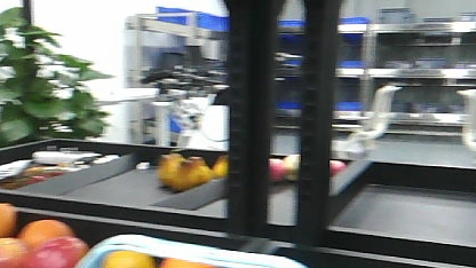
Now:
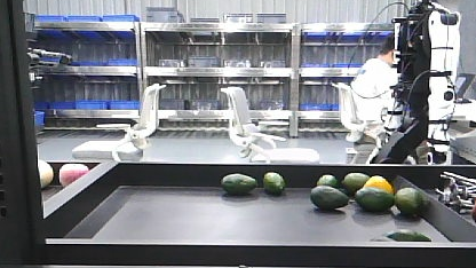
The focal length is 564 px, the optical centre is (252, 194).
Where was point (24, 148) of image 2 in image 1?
[327, 142]
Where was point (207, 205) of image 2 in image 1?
[466, 210]
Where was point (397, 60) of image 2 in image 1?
out of view
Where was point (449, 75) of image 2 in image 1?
out of view
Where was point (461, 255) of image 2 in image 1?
out of view
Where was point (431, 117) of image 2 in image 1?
out of view
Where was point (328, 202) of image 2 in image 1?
out of view
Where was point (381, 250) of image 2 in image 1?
out of view
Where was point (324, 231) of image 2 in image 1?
out of view
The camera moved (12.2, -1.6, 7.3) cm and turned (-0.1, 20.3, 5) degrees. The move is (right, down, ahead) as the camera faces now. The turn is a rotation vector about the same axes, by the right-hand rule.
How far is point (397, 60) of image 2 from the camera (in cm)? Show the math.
Same point in image 1: out of view, so can't triangulate
Depth ≈ 256.2 cm
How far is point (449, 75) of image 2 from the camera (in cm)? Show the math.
Same point in image 1: out of view, so can't triangulate
Depth ≈ 227.4 cm
